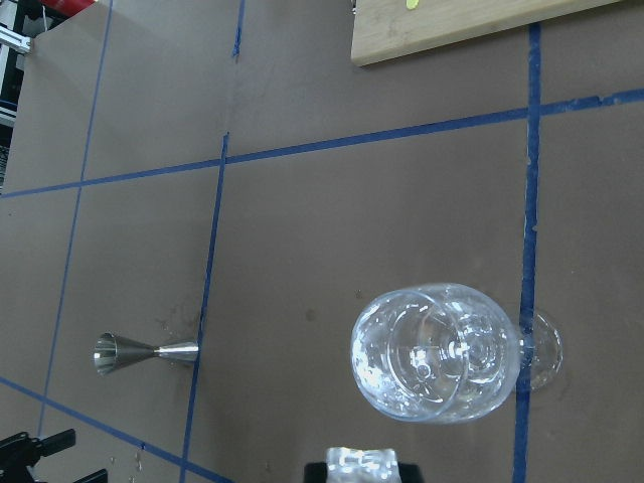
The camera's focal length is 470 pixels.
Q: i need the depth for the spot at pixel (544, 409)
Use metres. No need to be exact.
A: 0.36
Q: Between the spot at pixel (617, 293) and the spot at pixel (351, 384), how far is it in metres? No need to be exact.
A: 0.25
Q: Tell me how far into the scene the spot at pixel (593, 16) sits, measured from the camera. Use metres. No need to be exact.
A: 0.39
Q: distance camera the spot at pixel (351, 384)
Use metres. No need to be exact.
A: 0.46
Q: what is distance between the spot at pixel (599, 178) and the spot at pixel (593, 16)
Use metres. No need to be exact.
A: 0.14
